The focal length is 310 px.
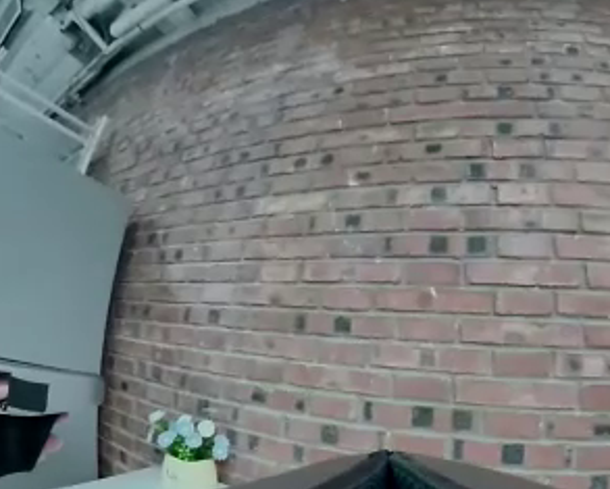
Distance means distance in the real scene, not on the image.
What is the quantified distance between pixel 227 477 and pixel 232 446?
3.28 inches

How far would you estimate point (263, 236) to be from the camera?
82.9 cm

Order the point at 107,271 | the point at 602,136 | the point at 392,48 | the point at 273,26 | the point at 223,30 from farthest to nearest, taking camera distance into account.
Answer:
the point at 223,30 > the point at 273,26 > the point at 107,271 > the point at 392,48 > the point at 602,136

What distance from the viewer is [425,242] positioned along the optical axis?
623 mm

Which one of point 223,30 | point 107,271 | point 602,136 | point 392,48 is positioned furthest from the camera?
point 223,30

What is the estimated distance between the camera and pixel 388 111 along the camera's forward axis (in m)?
0.787

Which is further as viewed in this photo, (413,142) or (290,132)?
(290,132)

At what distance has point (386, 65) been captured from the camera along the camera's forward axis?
0.852m

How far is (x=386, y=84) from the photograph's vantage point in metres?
0.825

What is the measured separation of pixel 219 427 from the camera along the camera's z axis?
0.710 meters

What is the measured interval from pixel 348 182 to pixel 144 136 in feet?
3.350

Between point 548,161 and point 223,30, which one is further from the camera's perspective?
point 223,30

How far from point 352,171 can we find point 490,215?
1.120 feet

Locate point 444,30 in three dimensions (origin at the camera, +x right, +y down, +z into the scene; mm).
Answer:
(369, -659, 816)

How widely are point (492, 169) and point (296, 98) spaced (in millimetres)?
616

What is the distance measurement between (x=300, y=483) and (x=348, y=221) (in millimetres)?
666

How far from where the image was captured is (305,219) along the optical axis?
2.576 ft

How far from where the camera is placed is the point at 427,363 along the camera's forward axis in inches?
21.11

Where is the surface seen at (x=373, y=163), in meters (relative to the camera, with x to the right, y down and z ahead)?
(0.158, -0.198, 0.750)

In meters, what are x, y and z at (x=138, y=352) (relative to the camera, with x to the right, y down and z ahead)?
(-0.528, 0.311, 0.933)

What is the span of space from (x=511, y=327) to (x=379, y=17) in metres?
1.040

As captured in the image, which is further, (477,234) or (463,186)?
(463,186)

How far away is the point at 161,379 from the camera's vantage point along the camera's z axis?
85.2 centimetres
